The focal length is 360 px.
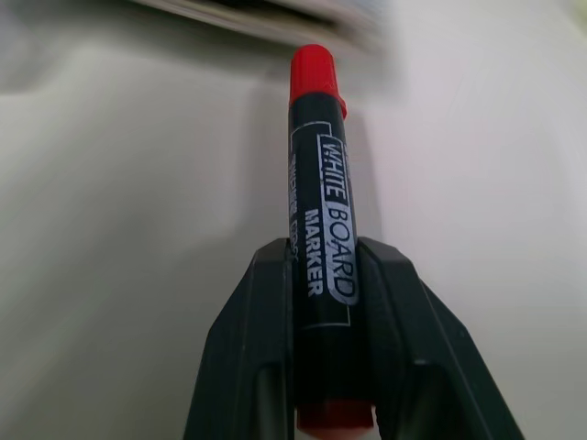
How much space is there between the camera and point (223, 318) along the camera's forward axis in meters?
0.065

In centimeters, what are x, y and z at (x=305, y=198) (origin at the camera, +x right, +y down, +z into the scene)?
(0.4, -0.5, 9.1)

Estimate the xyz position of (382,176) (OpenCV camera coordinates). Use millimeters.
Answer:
(39, -18, 148)

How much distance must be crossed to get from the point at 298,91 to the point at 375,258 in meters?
0.065

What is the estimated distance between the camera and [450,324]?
0.204ft

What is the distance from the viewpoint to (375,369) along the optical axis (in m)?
0.067

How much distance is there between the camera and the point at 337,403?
2.65 inches

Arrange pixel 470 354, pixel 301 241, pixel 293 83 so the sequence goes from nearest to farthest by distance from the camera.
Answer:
pixel 470 354, pixel 301 241, pixel 293 83

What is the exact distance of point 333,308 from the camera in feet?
0.245

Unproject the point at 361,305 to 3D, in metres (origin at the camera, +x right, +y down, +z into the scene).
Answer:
(0.015, 0.018, 0.076)

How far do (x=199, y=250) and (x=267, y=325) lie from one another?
0.214ft

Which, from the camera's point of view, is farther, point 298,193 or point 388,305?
point 298,193

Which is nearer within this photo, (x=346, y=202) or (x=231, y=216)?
(x=346, y=202)

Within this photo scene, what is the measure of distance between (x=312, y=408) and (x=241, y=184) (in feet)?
0.289

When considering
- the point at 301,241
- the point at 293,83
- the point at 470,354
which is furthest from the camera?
the point at 293,83

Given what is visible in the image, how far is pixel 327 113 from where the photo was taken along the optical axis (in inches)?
4.25

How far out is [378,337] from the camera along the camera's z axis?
67 millimetres

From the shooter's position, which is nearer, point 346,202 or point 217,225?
point 346,202

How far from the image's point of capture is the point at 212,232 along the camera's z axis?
12.5 cm

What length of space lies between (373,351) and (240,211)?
76mm

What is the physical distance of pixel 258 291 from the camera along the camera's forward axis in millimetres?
67
